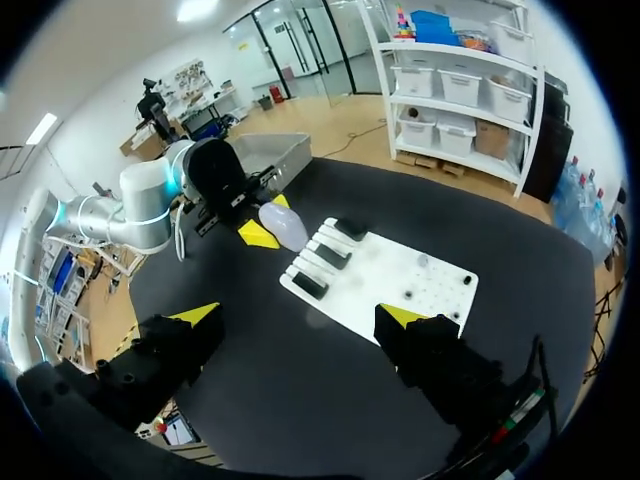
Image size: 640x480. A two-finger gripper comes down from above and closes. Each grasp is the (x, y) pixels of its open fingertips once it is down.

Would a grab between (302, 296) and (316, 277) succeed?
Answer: Yes

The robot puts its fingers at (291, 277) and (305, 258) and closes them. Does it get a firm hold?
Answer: No

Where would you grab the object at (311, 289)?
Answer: [[304, 299], [319, 278]]

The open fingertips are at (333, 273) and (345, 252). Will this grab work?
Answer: Yes

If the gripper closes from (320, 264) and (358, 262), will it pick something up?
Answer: No

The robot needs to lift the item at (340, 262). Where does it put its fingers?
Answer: [[327, 270], [340, 251]]

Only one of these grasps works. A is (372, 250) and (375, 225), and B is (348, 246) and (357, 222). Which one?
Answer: B

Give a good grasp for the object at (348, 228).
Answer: [[330, 233], [374, 234]]

